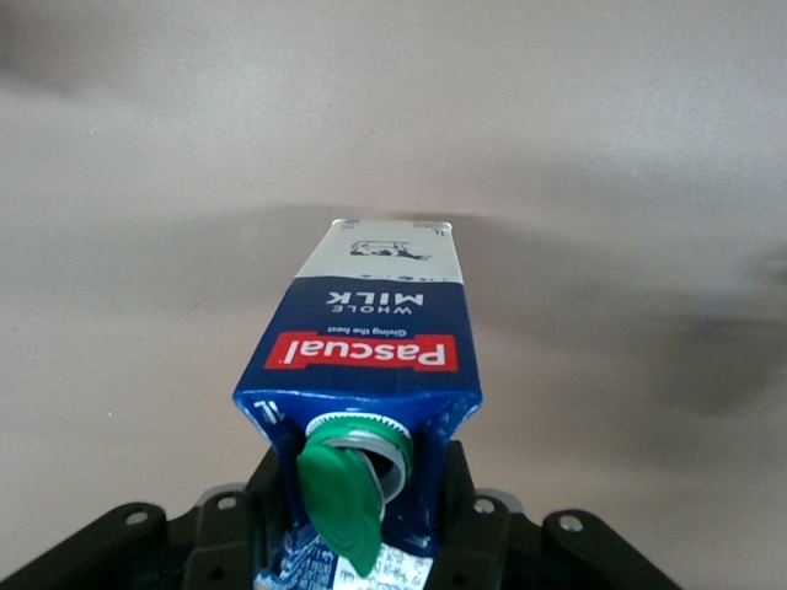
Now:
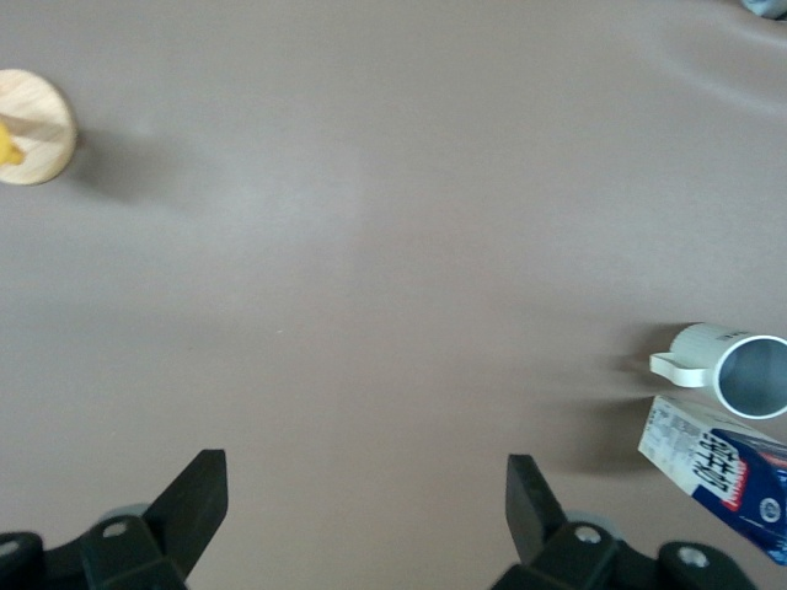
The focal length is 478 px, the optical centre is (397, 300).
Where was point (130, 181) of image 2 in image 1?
[62, 58]
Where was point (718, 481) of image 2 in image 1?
out of view
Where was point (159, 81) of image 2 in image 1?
out of view
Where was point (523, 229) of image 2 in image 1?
[665, 116]
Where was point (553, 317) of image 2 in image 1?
[692, 241]
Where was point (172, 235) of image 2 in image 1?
[144, 144]
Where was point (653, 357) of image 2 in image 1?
out of view
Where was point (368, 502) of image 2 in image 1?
hidden
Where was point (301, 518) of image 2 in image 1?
hidden
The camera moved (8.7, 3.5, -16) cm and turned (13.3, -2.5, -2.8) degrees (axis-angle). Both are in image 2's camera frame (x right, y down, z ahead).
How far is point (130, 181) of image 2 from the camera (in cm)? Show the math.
Match in image 1: (62, 58)
Lens distortion: small
Corrected for the turn = (62, 58) rotated by (-13.3, 2.5, 2.8) degrees = (127, 176)
Disparity in y = 176 - 181 = -5 px, too small to triangulate
Depth: about 56.4 cm
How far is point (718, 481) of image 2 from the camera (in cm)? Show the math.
Match in image 1: out of view, so can't triangulate
Depth: about 42.3 cm
